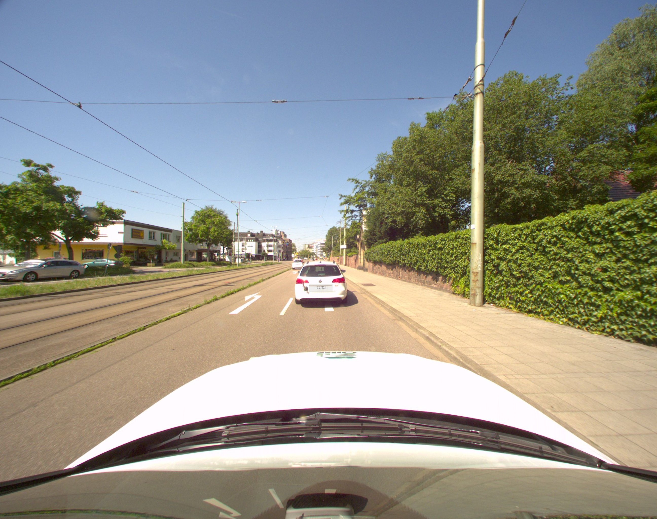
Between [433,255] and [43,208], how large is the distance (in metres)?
27.5

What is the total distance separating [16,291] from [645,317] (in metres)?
17.7

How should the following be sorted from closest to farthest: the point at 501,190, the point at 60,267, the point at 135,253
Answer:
the point at 501,190 < the point at 60,267 < the point at 135,253

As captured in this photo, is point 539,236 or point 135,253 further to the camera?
point 135,253

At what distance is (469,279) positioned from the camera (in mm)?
8130

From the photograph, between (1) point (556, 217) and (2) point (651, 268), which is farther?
(1) point (556, 217)

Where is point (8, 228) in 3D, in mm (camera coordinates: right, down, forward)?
(-26637, -2374, 20161)

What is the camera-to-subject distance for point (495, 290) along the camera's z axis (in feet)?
23.0

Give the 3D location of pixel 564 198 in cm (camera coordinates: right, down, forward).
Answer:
(1856, -476, 1976)

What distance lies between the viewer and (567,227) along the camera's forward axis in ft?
16.0

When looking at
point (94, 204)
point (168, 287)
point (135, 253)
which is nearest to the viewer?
point (168, 287)

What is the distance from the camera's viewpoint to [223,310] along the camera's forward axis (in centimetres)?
735

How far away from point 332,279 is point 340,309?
0.91 metres

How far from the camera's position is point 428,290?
407 inches

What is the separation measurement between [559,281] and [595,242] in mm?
1153

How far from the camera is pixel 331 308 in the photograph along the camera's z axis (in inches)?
293

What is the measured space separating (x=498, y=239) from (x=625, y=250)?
2.79 meters

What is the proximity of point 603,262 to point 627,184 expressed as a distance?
20.0 metres

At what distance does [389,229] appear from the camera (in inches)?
853

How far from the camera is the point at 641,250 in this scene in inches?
150

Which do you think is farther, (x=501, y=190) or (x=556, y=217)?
(x=501, y=190)

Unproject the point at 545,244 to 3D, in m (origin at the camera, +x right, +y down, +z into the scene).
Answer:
(4.73, -0.29, 5.47)

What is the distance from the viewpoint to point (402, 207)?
17.8 m
